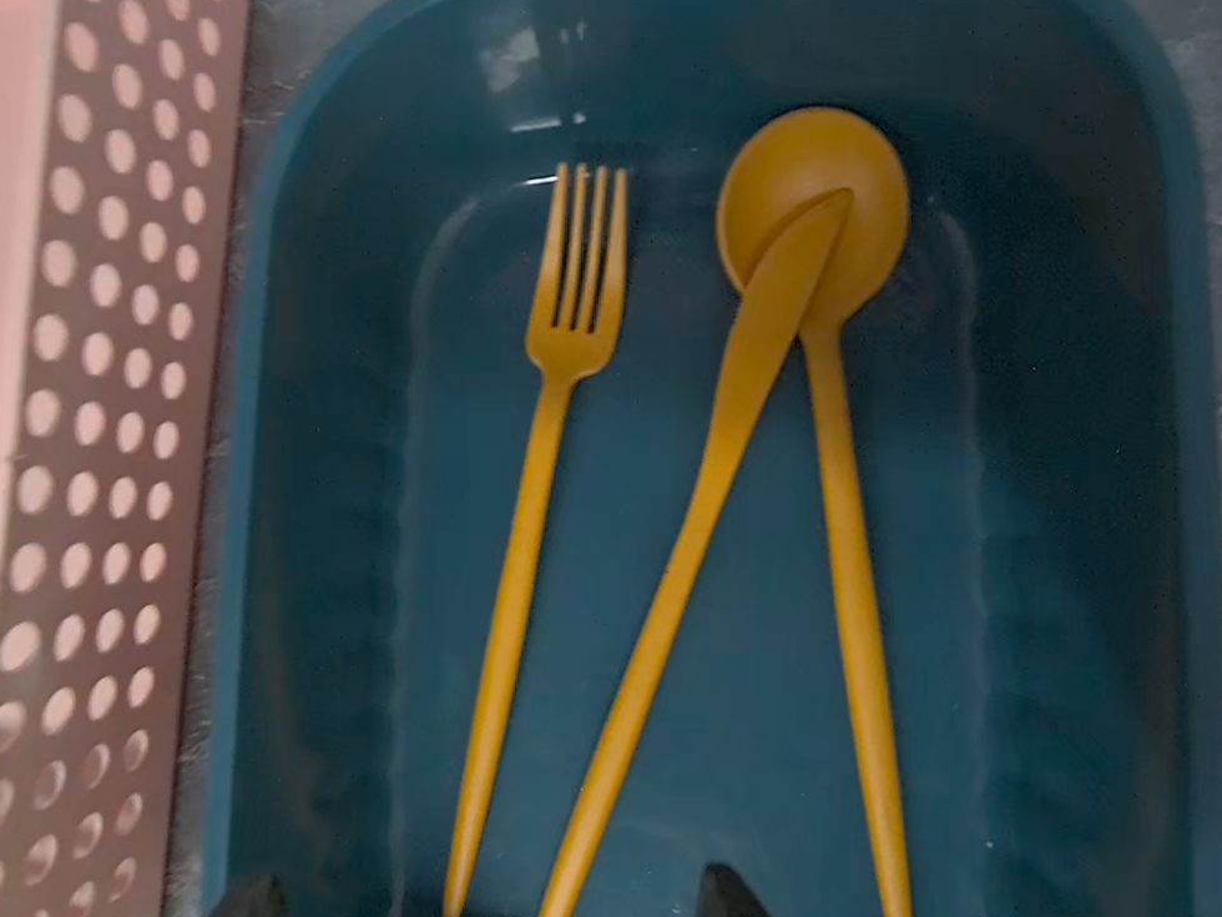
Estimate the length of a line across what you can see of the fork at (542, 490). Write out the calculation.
Actual span ≈ 17.2 cm
Edge pixels: (466, 903), (603, 167)
Apparent span = √((603 − 466)² + (903 − 167)²) = 749 px
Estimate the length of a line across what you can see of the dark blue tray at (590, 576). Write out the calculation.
Actual span ≈ 16.3 cm
Edge pixels: (225, 580), (1219, 570)
Apparent span = √((1219 − 225)² + (580 − 570)²) = 994 px
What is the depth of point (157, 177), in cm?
20.8
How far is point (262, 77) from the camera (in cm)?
24.8
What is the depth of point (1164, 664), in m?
0.128
